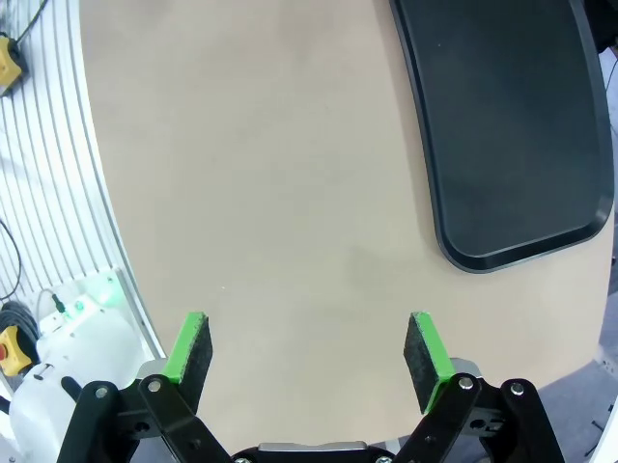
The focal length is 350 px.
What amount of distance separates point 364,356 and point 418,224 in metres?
0.16

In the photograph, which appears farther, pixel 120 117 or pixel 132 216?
pixel 132 216

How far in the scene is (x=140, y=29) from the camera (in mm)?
274

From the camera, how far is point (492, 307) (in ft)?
1.21

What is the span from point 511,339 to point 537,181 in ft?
0.65

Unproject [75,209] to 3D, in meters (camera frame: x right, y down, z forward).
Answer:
(-0.366, -0.047, 0.460)

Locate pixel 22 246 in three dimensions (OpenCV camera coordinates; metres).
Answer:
(-0.514, 0.011, 0.475)

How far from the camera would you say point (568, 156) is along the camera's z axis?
1.035 ft

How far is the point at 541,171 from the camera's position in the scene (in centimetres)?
32.0

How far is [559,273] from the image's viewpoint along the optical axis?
36.0 cm

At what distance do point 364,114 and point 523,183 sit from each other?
7.40 inches

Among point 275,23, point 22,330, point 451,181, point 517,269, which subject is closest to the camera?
point 275,23

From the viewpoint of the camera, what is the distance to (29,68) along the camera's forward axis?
0.39 meters

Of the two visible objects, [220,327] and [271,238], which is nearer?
[271,238]

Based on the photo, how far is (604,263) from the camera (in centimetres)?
36.0

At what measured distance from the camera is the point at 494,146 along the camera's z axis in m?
0.31

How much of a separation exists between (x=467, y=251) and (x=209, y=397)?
347mm

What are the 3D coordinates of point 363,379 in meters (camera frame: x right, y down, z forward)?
(0.063, 0.164, 0.387)

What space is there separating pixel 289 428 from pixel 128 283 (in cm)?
31.5

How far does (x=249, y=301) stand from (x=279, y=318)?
1.44 inches

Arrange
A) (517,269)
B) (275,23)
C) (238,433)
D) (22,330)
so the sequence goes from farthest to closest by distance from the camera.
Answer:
(22,330) > (238,433) > (517,269) > (275,23)

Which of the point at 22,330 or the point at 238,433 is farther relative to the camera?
the point at 22,330

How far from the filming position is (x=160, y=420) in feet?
0.26
